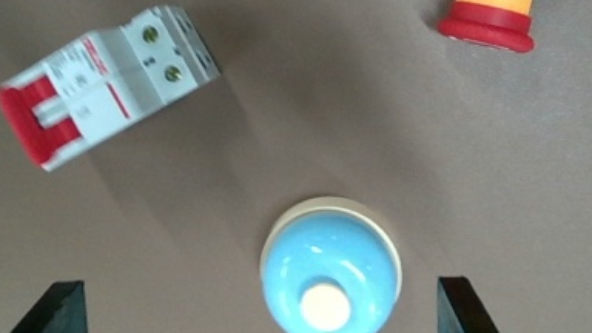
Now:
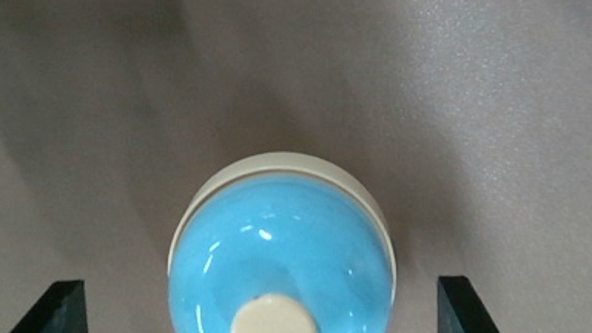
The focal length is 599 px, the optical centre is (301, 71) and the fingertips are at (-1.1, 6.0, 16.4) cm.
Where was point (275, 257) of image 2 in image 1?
[322, 262]
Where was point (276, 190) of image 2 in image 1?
[319, 222]
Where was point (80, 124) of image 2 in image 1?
[196, 194]
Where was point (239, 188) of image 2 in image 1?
[297, 223]
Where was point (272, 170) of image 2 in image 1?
[315, 210]
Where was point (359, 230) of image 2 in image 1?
[371, 241]
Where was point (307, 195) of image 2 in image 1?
[337, 223]
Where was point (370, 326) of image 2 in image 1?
[385, 297]
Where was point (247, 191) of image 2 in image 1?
[302, 225]
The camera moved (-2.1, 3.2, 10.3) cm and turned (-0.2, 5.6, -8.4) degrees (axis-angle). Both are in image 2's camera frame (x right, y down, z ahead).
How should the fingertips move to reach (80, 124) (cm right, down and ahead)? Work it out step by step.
In image 1: (196, 194)
Lens distortion: small
With the camera's turn undone = (196, 194) rotated by (0.2, -5.6, 8.4) degrees = (117, 173)
Parallax in y = 173 - 124 = 49 px
Pixels from centre = 173 - 71 = 102 px
Depth = (focal length · move down - pixels from centre · move ahead) / parallax = (599 · 3.2 - 102 · 10.3) / 49 = (1916.8 - 1050.6) / 49 = 866.2 / 49 = 17.7 cm
Right of the camera = (x - centre x) · depth / focal length = (80 - 301) · 17.7 / 599 = -6.5 cm
Down from the camera = (y - centre y) · depth / focal length = (124 - 71) · 17.7 / 599 = 1.6 cm
Offset = (right, down, depth) - fingertips = (-6.5, 1.6, 17.7) - (-1.1, 6.0, 16.4) = (-5.4, -4.4, 1.3) cm
Between the fingers? no
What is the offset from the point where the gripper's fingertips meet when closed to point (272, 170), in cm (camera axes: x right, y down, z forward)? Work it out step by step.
In image 1: (315, 210)
Lens distortion: small
With the camera's turn undone = (315, 210) rotated by (0.2, -5.6, 8.4) degrees = (236, 205)
Parallax in x = 236 - 272 = -36 px
Pixels from centre = 236 - 301 = -65 px
Depth = (focal length · move right - pixels from centre · move ahead) / parallax = (599 · (-2.1) - (-65) · 10.3) / (-36) = (-1257.9 - (-669.5)) / (-36) = -588.4 / (-36) = 16.3 cm
Right of the camera = (x - centre x) · depth / focal length = (272 - 301) · 16.3 / 599 = -0.8 cm
Down from the camera = (y - centre y) · depth / focal length = (170 - 71) · 16.3 / 599 = 2.7 cm
Offset = (right, down, depth) - fingertips = (-0.8, 2.7, 16.3) - (-1.1, 6.0, 16.4) = (0.3, -3.3, -0.1) cm
Between the fingers? no
